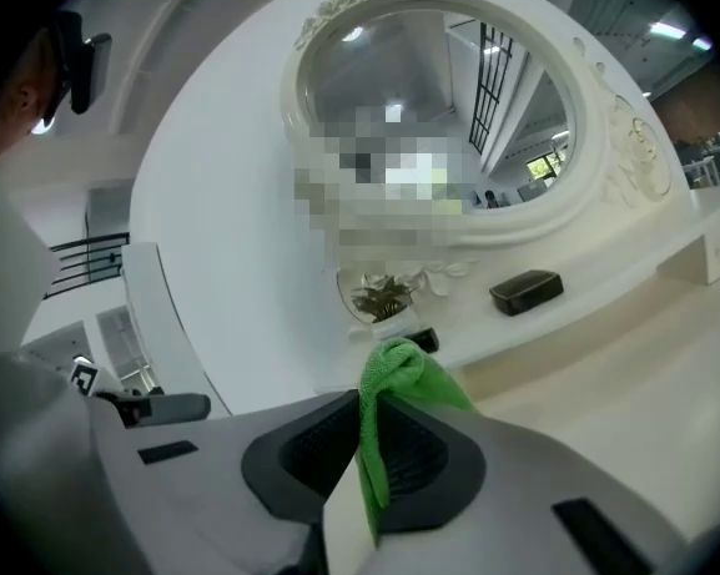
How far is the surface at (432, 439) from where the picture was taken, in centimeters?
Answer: Looks like 5.6 cm.
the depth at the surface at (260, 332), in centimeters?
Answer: 51.9 cm from the camera.
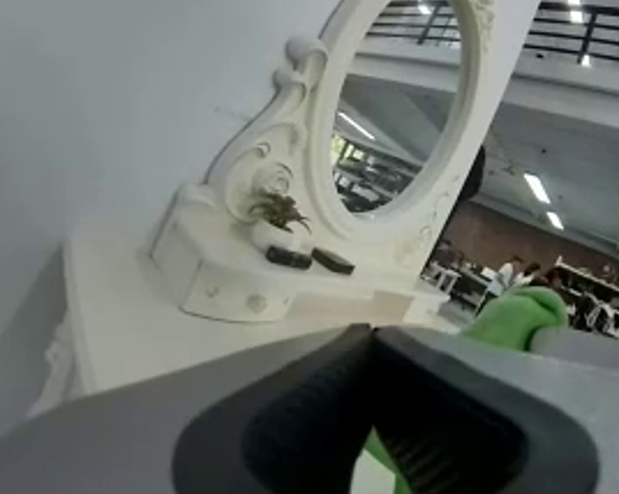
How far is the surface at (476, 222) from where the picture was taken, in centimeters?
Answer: Looks like 559.7 cm.
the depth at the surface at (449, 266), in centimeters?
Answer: 556.5 cm from the camera.
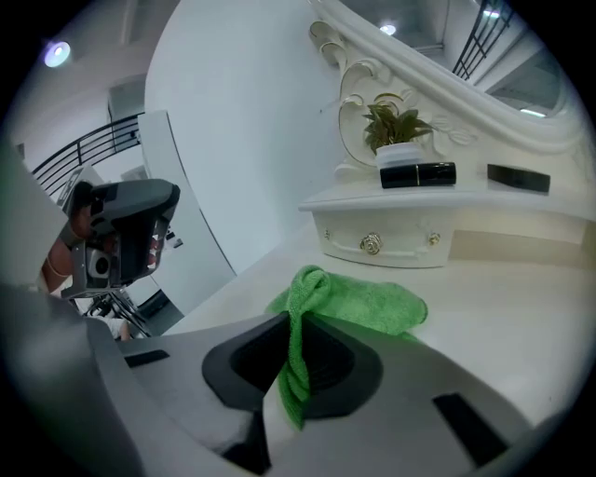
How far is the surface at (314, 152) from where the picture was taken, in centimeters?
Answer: Looks like 28.9 cm.
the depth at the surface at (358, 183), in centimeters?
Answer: 19.9 cm from the camera.
